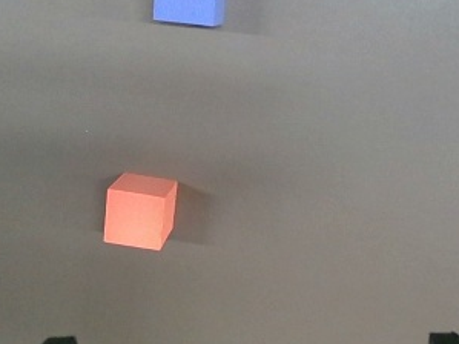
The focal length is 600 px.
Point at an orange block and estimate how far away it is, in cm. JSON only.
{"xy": [141, 201], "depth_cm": 62.1}
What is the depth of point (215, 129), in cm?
65.9
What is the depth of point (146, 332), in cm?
72.3
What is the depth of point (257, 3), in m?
0.624
